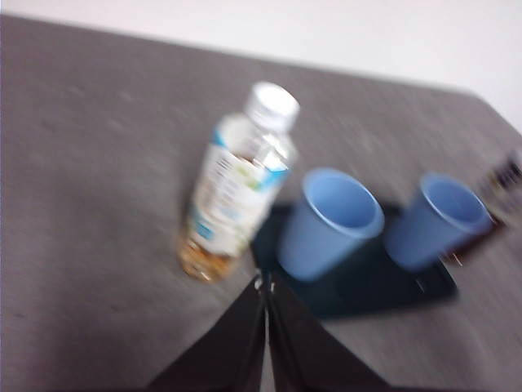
Left or right of the gripper: the pale bottle? Left
How far is it, along the gripper's heading, from the fingertips to the pale bottle? 158 mm
